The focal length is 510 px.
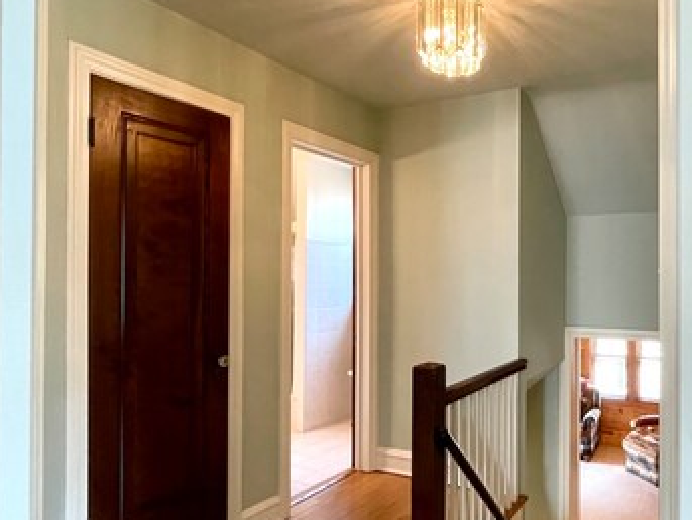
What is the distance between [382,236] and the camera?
3.65 meters

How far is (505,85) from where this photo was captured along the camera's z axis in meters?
3.09

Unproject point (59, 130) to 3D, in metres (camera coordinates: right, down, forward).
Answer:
(-0.87, -0.41, 1.92)

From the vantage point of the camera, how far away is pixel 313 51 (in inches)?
110

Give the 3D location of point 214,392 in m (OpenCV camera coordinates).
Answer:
(-0.58, 0.64, 2.60)

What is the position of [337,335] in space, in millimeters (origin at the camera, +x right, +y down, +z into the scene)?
(-15, 798, 5405)

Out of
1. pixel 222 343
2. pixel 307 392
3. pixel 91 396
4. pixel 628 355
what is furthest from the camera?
pixel 628 355

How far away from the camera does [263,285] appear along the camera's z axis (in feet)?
9.42

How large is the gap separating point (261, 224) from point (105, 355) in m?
0.95

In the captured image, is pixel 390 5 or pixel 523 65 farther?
pixel 523 65

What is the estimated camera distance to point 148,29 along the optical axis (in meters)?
2.44

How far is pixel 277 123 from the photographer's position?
2966mm

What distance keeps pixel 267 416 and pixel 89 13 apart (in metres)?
1.94

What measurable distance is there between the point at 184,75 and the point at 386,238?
1.63m

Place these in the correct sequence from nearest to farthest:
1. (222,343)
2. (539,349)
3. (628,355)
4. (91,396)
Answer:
1. (91,396)
2. (222,343)
3. (539,349)
4. (628,355)

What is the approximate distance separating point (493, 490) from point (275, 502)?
4.21 ft

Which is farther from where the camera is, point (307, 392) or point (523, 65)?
point (307, 392)

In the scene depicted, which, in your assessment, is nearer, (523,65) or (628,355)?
(523,65)

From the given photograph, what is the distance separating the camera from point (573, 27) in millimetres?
2284

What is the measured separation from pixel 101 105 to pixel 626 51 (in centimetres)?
242

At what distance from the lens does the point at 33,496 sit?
4.73ft

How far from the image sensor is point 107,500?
7.39 ft

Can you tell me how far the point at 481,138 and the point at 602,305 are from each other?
1.79 metres
